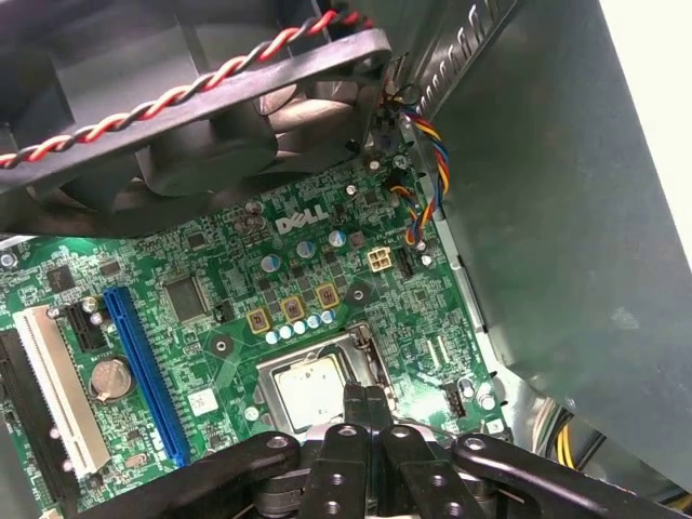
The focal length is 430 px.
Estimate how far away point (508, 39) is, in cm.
11.0
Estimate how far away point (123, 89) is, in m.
0.077
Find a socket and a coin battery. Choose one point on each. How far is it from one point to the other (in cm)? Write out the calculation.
Socket: at (315, 383), depth ≈ 21.7 cm
Coin battery: at (109, 378), depth ≈ 21.4 cm
Difference in the image plane ≈ 10.4 cm
Depth difference = 21.7 - 21.4 = 0.3 cm
Total distance = sqrt(difference in the image plane^2 + depth difference^2) = sqrt(10.4^2 + 0.3^2) = 10.4 cm
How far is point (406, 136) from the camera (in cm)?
22.4
